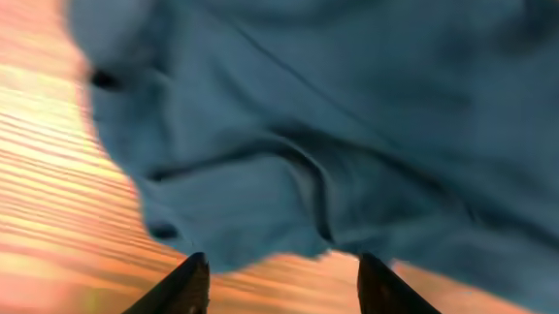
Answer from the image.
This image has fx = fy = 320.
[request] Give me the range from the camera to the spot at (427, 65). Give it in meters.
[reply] 0.188 meters from the camera.
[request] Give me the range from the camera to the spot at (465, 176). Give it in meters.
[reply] 0.235 meters from the camera.
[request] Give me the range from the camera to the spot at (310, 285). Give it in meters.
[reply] 0.294 meters from the camera.
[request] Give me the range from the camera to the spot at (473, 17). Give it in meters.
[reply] 0.172 meters from the camera.
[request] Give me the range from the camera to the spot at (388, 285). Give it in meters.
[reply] 0.071 meters from the camera.
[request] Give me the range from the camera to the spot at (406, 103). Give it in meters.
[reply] 0.203 meters from the camera.
